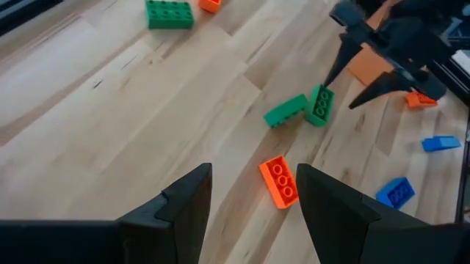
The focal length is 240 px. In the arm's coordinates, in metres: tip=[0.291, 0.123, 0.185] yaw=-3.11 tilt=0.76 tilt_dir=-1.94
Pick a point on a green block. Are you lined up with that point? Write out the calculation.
Green block: at (286, 110)
Where the gripper would land if it went straight down: (186, 202)
Gap right in the picture: about 0.130 m
Gap up in the picture: about 0.130 m
Picture right, in the arm's axes = (cos(yaw), sin(yaw)) = (cos(-3.11), sin(-3.11)) = (-1.000, -0.032)
Picture up, in the arm's axes = (-sin(yaw), cos(yaw)) = (0.032, -1.000)
Move = gap right * picture right + gap up * picture up = 0.130 * (-1.000, -0.032) + 0.130 * (0.032, -1.000) = (-0.126, -0.134) m
New position = tip + move = (0.291, 0.123) + (-0.126, -0.134) = (0.165, -0.011) m
Length of the move = sqrt((-0.126)^2 + (-0.134)^2) = 0.184 m
Lined up (within 0.02 m)? 0.184 >= 0.02, so no
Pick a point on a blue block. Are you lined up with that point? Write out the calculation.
Blue block: at (395, 193)
Where the gripper would land if it went straight down: (186, 202)
Gap right in the picture: about 0.337 m
Gap up in the picture: about 0.018 m
Picture right, in the arm's axes = (cos(yaw), sin(yaw)) = (cos(-3.11), sin(-3.11)) = (-1.000, -0.032)
Picture up, in the arm's axes = (-sin(yaw), cos(yaw)) = (0.032, -1.000)
Move = gap right * picture right + gap up * picture up = 0.337 * (-1.000, -0.032) + 0.018 * (0.032, -1.000) = (-0.336, -0.029) m
New position = tip + move = (0.291, 0.123) + (-0.336, -0.029) = (-0.045, 0.094) m
Length of the move = sqrt((-0.336)^2 + (-0.029)^2) = 0.337 m
Lined up (within 0.02 m)? 0.337 >= 0.02, so no
